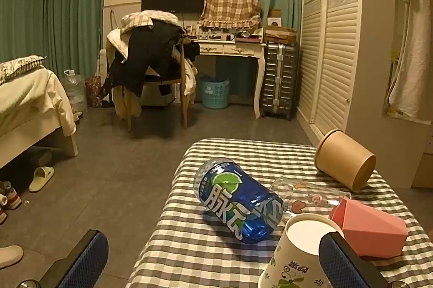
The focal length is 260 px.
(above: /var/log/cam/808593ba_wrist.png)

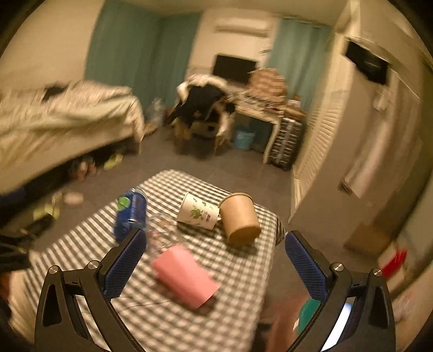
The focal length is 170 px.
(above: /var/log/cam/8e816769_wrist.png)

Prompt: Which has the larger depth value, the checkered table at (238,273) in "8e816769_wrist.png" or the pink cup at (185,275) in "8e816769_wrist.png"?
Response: The checkered table

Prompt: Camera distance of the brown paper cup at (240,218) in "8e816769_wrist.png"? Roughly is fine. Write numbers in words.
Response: Thirty-three centimetres

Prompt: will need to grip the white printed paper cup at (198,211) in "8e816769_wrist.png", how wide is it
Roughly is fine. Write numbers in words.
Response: Eight centimetres

